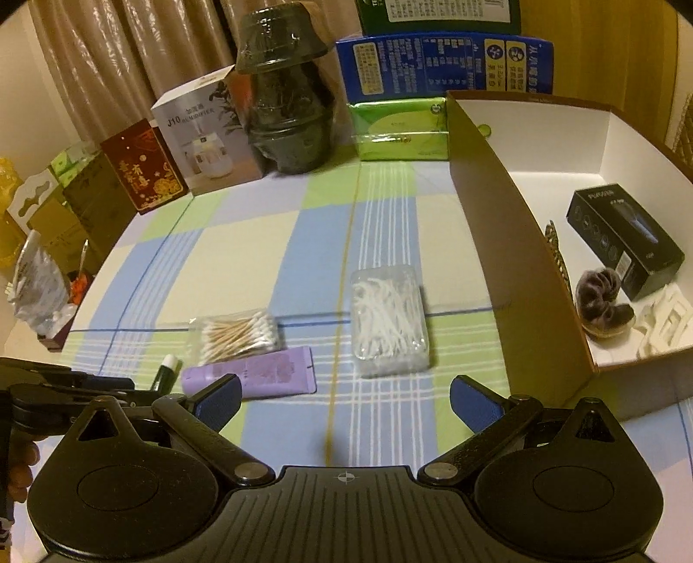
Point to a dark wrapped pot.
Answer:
[285,95]

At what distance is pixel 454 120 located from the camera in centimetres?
30.2

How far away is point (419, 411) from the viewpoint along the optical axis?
22.0cm

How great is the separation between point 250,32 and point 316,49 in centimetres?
9.1

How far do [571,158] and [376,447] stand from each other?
44.3 centimetres

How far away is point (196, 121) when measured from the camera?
0.398 meters

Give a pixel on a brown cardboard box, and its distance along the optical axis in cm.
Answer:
(515, 242), 18.6 cm

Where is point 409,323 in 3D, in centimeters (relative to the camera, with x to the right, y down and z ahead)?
(5.0, 1.9, 24.5)

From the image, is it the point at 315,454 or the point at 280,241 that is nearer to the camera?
the point at 315,454

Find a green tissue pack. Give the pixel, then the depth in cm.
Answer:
(399, 129), 40.1 cm

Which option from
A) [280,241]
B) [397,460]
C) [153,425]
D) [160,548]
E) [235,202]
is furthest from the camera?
[235,202]

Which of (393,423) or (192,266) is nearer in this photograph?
(393,423)

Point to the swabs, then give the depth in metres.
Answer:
(236, 331), 0.281 metres

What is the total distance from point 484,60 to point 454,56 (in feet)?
0.127

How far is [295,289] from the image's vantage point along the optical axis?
0.322 metres

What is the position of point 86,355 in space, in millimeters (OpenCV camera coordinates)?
(-336, 74, 322)

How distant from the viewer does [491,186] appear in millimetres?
220

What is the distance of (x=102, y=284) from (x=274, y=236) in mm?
303

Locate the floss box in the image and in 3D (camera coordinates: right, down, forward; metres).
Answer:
[390, 320], at (0.036, 0.017, 0.248)

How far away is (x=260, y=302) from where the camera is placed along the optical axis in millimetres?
319

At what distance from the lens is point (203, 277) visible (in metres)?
0.363

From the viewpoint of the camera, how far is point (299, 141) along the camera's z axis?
419mm

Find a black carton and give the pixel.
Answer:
(624, 242)
